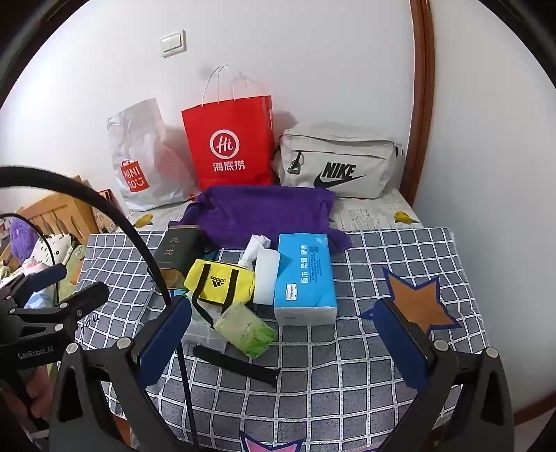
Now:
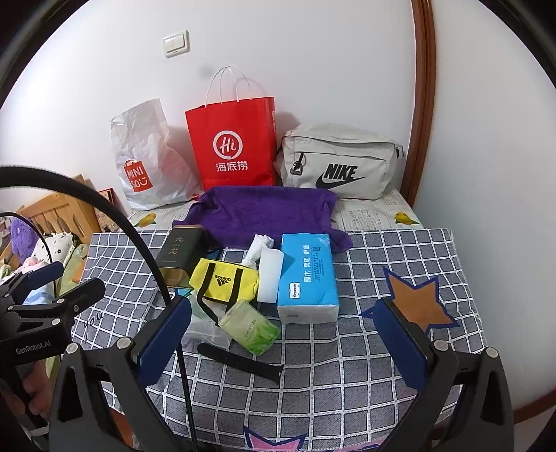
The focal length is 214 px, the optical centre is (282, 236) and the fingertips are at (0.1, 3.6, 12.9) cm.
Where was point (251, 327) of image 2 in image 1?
[246, 329]
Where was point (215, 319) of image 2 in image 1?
[210, 321]
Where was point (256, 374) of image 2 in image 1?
[253, 378]
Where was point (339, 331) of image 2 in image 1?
[338, 333]
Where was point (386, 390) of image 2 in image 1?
[386, 394]
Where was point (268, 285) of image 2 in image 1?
[265, 287]
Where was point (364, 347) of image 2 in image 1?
[363, 350]
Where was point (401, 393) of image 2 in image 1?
[402, 396]
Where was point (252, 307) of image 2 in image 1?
[247, 309]
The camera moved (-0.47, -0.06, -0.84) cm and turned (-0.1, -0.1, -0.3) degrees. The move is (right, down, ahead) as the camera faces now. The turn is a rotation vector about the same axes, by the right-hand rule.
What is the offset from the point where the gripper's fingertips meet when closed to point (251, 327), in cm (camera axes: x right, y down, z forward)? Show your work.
Same point in image 1: (246, 329)
Lens distortion: small
With the camera's turn undone = (246, 329) rotated by (0.1, 0.1, 0.3) degrees = (246, 328)
Disparity in x = 246 − 251 = -5 px, too small to triangulate
Depth ≈ 26.4 cm
Right of the camera ≈ -4.2 cm
Down from the camera ≈ 12.0 cm
From the fingertips = (right, down, depth) − fingertips = (-4.2, 12.0, 26.4) − (0.1, 3.6, 12.9) = (-4.3, 8.4, 13.5) cm
Between the fingers? no
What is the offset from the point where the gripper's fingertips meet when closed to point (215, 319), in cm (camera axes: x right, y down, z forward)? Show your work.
Same point in image 1: (210, 321)
Lens distortion: too large to triangulate
Depth ≈ 29.3 cm
Right of the camera ≈ -10.1 cm
Down from the camera ≈ 12.3 cm
From the fingertips = (right, down, depth) − fingertips = (-10.1, 12.3, 29.3) − (0.1, 3.6, 12.9) = (-10.2, 8.7, 16.4) cm
Between the fingers? no
